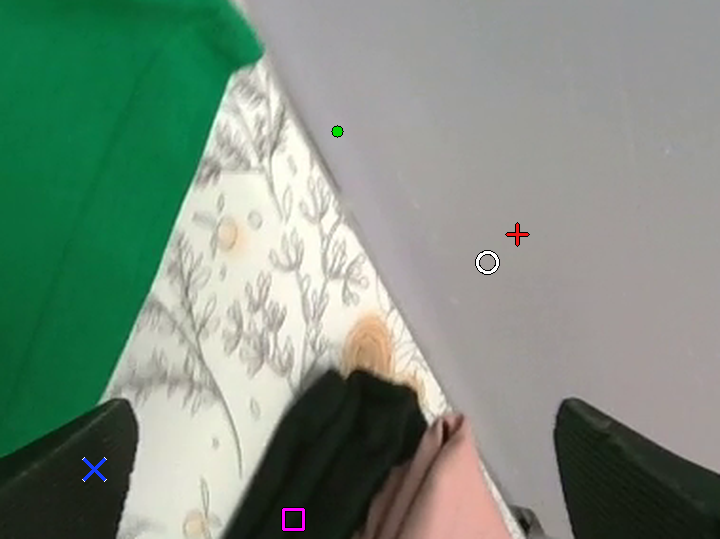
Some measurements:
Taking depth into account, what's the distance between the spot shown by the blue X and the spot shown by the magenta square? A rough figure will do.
~0.14 m.

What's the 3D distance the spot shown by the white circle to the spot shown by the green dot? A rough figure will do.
~0.09 m.

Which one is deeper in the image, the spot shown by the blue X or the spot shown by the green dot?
The spot shown by the green dot.

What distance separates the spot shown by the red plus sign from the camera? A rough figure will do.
~0.29 m.

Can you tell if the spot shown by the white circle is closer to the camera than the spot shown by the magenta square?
No.

